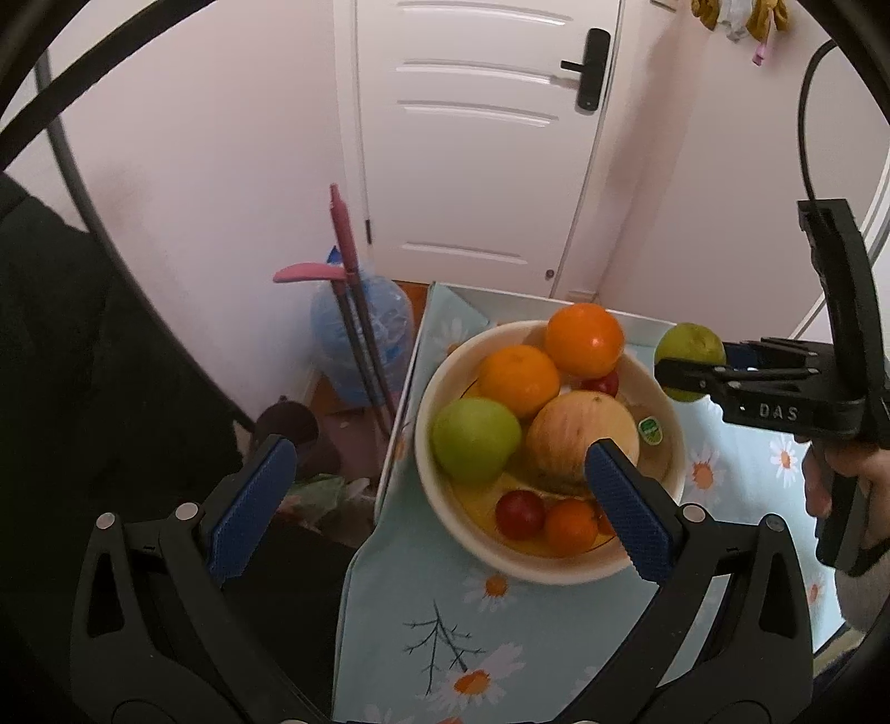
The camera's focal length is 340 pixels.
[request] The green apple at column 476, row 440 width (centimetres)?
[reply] 5.6 centimetres
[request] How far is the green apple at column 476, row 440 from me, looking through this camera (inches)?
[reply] 7.4 inches
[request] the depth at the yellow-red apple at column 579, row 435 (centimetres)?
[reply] 16.7 centimetres
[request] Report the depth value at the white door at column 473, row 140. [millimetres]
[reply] 935 millimetres
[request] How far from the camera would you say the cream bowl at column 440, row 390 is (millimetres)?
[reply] 233 millimetres
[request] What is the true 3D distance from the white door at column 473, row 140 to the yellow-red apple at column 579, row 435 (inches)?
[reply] 40.3 inches
